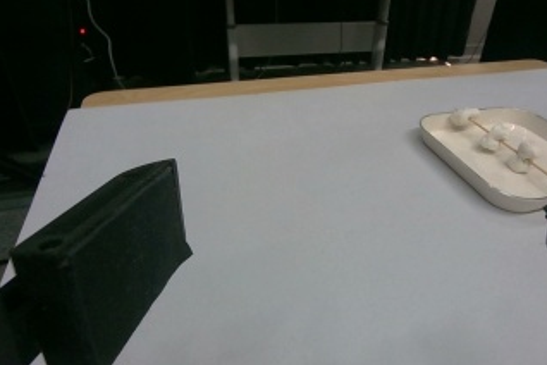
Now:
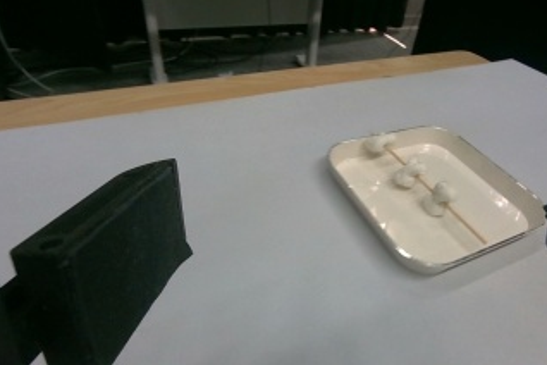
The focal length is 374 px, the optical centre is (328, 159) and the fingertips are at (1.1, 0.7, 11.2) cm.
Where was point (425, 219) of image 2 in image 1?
[511, 175]
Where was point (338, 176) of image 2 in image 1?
[431, 139]
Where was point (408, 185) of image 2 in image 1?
[493, 148]
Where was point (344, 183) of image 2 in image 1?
[438, 143]
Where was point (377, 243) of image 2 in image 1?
[469, 189]
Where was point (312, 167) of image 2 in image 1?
[404, 136]
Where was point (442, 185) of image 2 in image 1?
[526, 143]
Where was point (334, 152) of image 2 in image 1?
[425, 121]
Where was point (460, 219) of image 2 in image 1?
[545, 173]
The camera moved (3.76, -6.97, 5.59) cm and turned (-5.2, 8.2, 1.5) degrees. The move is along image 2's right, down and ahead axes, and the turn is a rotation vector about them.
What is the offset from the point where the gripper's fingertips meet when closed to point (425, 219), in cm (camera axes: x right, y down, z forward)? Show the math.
In image 1: (511, 175)
Lens distortion: small
Corrected for the turn = (511, 175) rotated by (5.2, -8.2, -1.5) degrees = (449, 137)
Parallax in y = 137 − 219 = -82 px
Pixels from centre = 137 − 159 = -22 px
Depth = (focal length × move down − pixels from centre × move ahead) ÷ parallax = (374 × (-6.97) − (-22) × 5.59) ÷ (-82) = (-2606.78 − (-122.98)) ÷ (-82) = -2483.8 ÷ (-82) = 30.3 cm
Right of the camera = (x − centre x) × depth ÷ focal length = (425 − 328) × 30.3 ÷ 374 = 7.9 cm
Down from the camera = (y − centre y) × depth ÷ focal length = (219 − 159) × 30.3 ÷ 374 = 4.9 cm
From the fingertips = (right, down, depth) − fingertips = (7.9, 4.9, 30.3) − (1.1, 0.7, 11.2) = (6.8, 4.2, 19.1) cm
Between the fingers? no
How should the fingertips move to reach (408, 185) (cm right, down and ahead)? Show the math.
In image 1: (493, 148)
Lens distortion: small
Corrected for the turn = (493, 148) rotated by (5.2, -8.2, -1.5) degrees = (433, 112)
Parallax in y = 112 − 185 = -73 px
Pixels from centre = 112 − 159 = -47 px
Depth = (focal length × move down − pixels from centre × move ahead) ÷ parallax = (374 × (-6.97) − (-47) × 5.59) ÷ (-73) = (-2606.78 − (-262.73)) ÷ (-73) = -2344.05 ÷ (-73) = 32.1 cm
Right of the camera = (x − centre x) × depth ÷ focal length = (408 − 328) × 32.1 ÷ 374 = 6.9 cm
Down from the camera = (y − centre y) × depth ÷ focal length = (185 − 159) × 32.1 ÷ 374 = 2.2 cm
From the fingertips = (right, down, depth) − fingertips = (6.9, 2.2, 32.1) − (1.1, 0.7, 11.2) = (5.8, 1.5, 20.9) cm
Between the fingers? no
